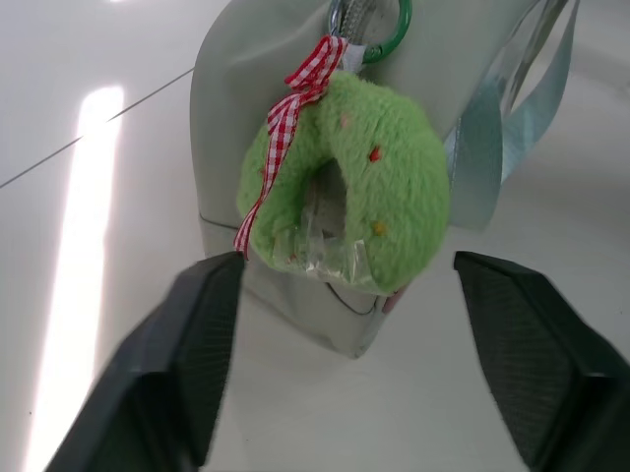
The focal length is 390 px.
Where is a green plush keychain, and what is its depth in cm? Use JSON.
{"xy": [384, 145], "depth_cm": 9.6}
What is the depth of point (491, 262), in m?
0.093
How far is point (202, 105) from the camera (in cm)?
13.2
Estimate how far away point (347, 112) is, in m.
0.102
